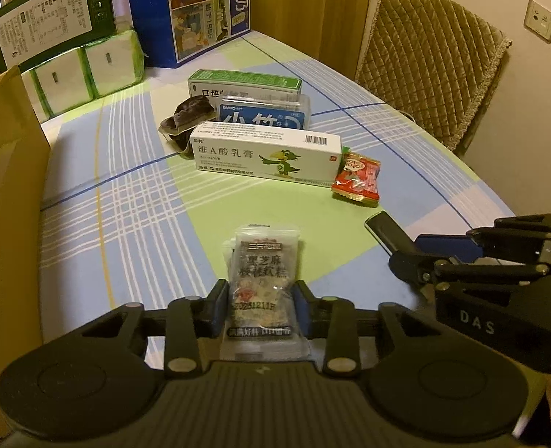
the green box at (x=244, y=84) camera range (inches)	9.3
distance from the quilted chair at (x=430, y=62) to the red candy packet at (x=357, y=177) (inches)	25.3
3D dist the white ointment box at (x=266, y=157) to the lighter at (x=381, y=226) (inches)	4.3
depth reading for the white ointment box at (x=266, y=157) (inches)	8.7
the checked tablecloth at (x=131, y=208)–the blue floss case at (x=266, y=117) distance (inches)	5.6
the quilted chair at (x=430, y=62) camera depth (inches)	22.2
greater camera distance (the red candy packet at (x=357, y=177), the point at (x=126, y=256))	red candy packet at (x=357, y=177)
lens-to-lighter at (x=381, y=226) distance (inches)	7.9
